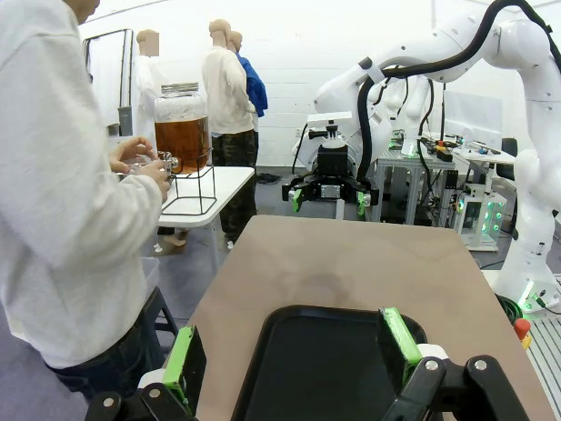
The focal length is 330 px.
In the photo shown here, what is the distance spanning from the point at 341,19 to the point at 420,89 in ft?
6.30

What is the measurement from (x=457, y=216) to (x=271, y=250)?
7.251ft

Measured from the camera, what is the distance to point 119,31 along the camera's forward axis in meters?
3.51

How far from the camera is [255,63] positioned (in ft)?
12.51

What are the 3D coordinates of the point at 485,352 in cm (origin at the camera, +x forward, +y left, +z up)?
(43.8, -34.5, -23.4)

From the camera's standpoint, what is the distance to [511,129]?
3.48m

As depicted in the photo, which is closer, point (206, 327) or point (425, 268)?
point (206, 327)

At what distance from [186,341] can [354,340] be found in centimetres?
42.4

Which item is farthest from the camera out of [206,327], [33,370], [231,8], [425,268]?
[231,8]

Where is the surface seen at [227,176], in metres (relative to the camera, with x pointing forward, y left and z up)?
(1.274, 0.207, 0.133)

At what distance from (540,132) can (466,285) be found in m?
0.39

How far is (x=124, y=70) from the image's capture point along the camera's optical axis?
12.148 ft

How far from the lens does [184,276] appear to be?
83.61 inches

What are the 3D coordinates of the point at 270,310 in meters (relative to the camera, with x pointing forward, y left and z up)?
(0.561, 0.018, -0.176)

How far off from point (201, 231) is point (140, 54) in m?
1.52

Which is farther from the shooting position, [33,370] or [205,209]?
[33,370]

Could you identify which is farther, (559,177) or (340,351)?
(559,177)

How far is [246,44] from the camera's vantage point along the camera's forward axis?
370.2 centimetres

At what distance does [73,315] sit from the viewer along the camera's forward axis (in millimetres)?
398

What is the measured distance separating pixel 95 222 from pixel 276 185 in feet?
11.95

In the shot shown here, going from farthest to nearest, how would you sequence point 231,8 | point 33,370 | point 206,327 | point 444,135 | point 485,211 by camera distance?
point 231,8 → point 444,135 → point 485,211 → point 33,370 → point 206,327

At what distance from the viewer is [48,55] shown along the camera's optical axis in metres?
0.27

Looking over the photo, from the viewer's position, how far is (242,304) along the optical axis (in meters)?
0.57
